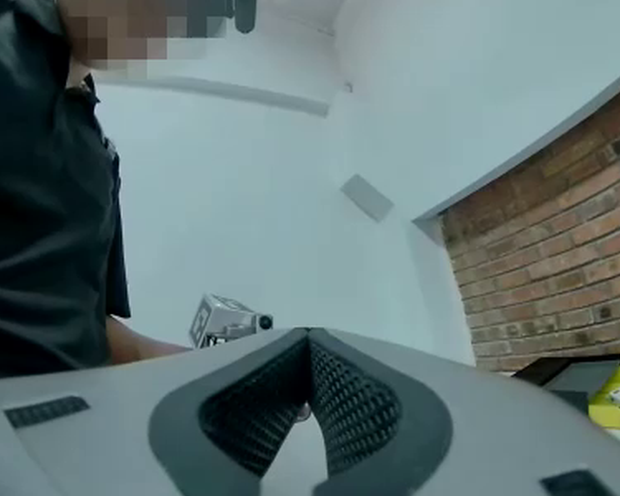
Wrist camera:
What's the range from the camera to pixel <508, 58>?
52.2 centimeters
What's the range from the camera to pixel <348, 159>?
106.4 centimeters
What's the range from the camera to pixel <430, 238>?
101.1 centimeters
